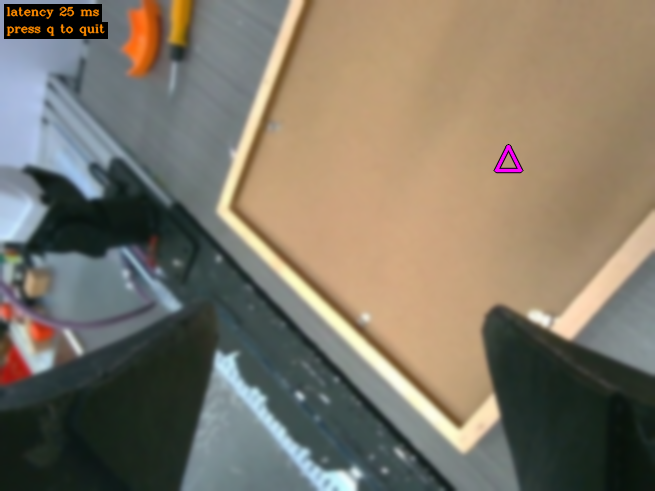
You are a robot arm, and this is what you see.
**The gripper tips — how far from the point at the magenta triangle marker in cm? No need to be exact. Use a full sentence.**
The separation between the fingertips and the point at the magenta triangle marker measures 22 cm.

